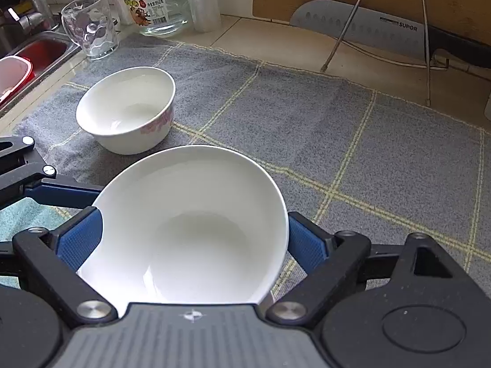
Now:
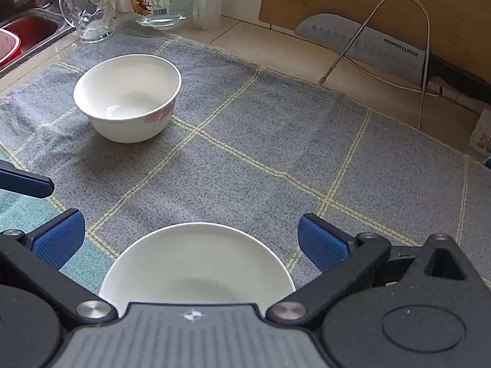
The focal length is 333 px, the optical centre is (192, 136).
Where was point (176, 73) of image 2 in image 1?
[170, 81]
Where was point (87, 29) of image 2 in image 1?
[92, 47]
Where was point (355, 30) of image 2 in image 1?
[349, 12]
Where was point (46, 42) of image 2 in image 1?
[56, 63]
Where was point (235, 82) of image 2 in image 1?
[236, 82]
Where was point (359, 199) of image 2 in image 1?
[365, 188]
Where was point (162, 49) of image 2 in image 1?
[164, 57]
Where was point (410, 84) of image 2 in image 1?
[414, 60]
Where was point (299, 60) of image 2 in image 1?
[301, 50]
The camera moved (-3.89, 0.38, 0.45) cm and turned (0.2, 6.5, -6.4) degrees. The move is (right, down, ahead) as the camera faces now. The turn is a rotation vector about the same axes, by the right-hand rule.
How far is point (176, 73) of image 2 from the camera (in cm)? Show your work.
Match in image 1: (170, 81)
Lens distortion: small
Corrected for the turn = (170, 81) rotated by (-0.2, -6.5, 6.4) degrees = (138, 77)
Disparity in x = 138 − 176 = -38 px
Pixels from centre = 138 − 192 = -54 px
Depth = (focal length × move right − pixels from centre × move ahead) ÷ disparity = (333 × (-3.89) − (-54) × 0.45) ÷ (-38) = (-1295.37 − (-24.3)) ÷ (-38) = -1271.07 ÷ (-38) = 33.4 cm
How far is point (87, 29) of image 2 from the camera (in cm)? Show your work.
Match in image 1: (92, 47)
Lens distortion: too large to triangulate
Depth ≈ 49.5 cm
